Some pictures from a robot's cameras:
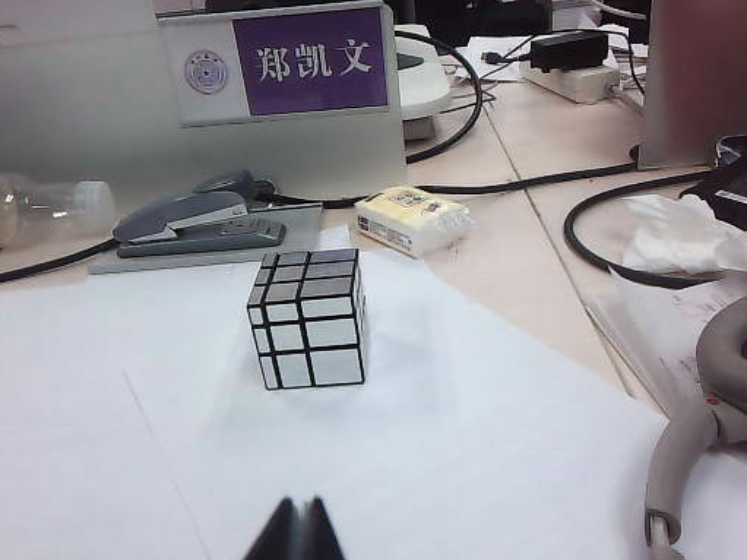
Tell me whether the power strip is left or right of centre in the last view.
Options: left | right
right
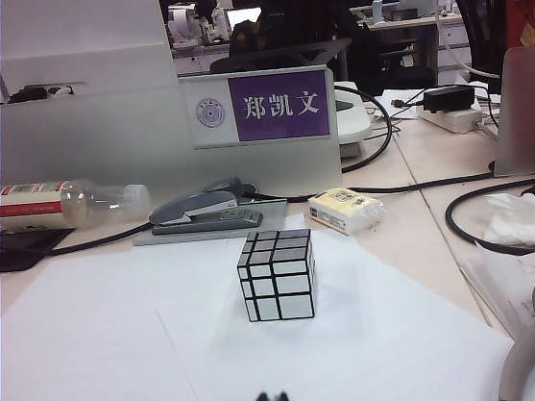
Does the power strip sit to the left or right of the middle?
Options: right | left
right
